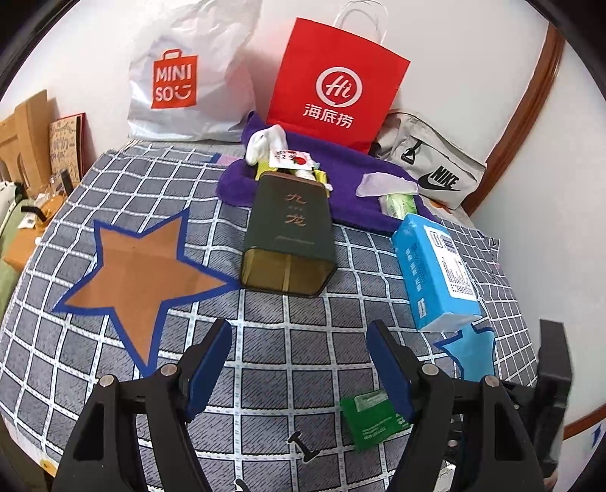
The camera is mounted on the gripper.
[INFO] closer to viewer the point at x=269, y=232 vs the point at x=135, y=119: the point at x=269, y=232
[INFO] estimated depth of the point at x=423, y=354: 22.6 centimeters
[INFO] the point at x=183, y=229 distance from viewpoint: 23.8 centimeters
[INFO] further back: the point at x=386, y=77 or the point at x=99, y=240: the point at x=386, y=77
[INFO] the point at x=358, y=450 z distance from camera: 15.0 centimeters
[INFO] Euclidean the point at x=269, y=232–the point at x=99, y=240: 20.1 centimeters
